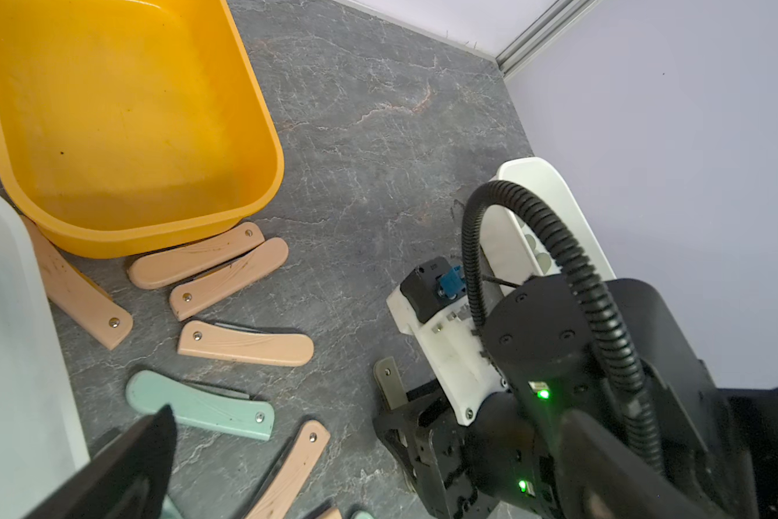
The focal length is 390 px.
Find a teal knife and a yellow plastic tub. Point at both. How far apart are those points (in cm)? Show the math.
Teal knife: at (226, 414), depth ≈ 26.3 cm
Yellow plastic tub: at (137, 147), depth ≈ 30.9 cm
Offset in the image plane ≈ 19.4 cm
Depth offset = 30.9 - 26.3 = 4.6 cm
Total distance = √(offset in the image plane² + depth offset²) = √(19.4² + 4.6²) = 19.9 cm
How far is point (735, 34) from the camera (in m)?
0.53
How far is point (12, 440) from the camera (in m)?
0.21
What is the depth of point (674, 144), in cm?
58.1
